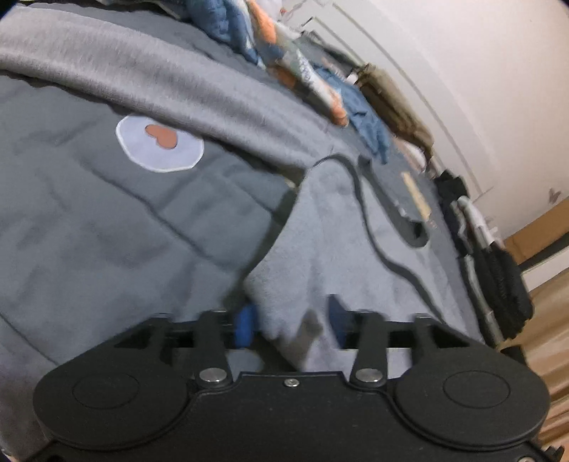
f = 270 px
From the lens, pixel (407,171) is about 99.8 centimetres away.
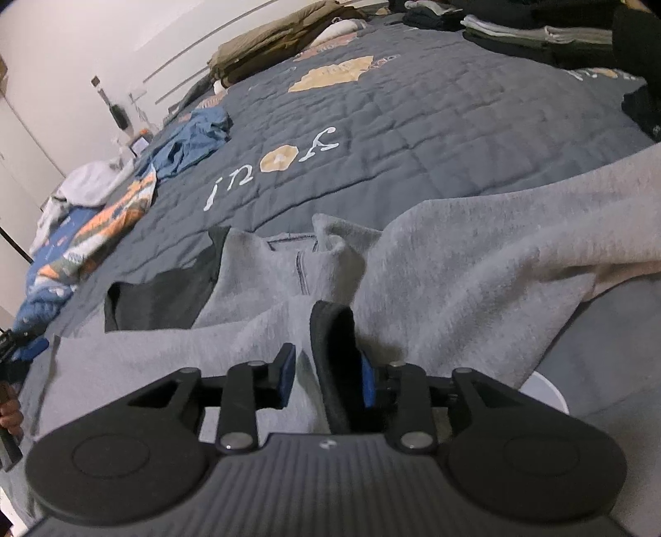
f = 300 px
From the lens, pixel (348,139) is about 35.1 centimetres away.
